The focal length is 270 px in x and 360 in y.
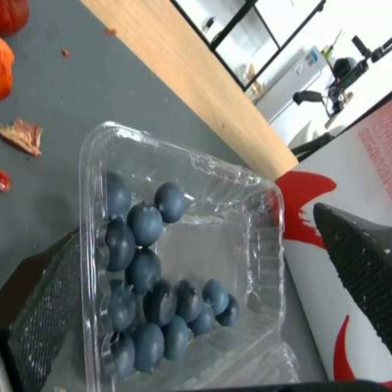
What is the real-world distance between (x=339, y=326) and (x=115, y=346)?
0.278m

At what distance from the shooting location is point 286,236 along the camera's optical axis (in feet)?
1.228

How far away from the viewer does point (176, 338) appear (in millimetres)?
147

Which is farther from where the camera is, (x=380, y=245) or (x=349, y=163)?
(x=349, y=163)

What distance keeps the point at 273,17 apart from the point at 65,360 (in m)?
2.706

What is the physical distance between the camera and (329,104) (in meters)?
1.172

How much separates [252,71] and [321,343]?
2.803 metres

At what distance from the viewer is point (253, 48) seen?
2.718m

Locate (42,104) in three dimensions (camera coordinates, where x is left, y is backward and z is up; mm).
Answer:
(99, -165, 44)

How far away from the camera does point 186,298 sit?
0.158m

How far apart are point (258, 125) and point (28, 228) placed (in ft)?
1.863

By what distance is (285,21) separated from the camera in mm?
2428

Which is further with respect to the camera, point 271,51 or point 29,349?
point 271,51

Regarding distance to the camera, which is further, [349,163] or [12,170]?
[349,163]

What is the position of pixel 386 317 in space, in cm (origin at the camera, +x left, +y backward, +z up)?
(-5.8, -8.3, -2.8)

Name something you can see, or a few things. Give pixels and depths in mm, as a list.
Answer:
- blueberries [153, 271]: 144 mm

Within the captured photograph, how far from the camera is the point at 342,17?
2550 mm

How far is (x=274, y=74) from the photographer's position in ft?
9.489
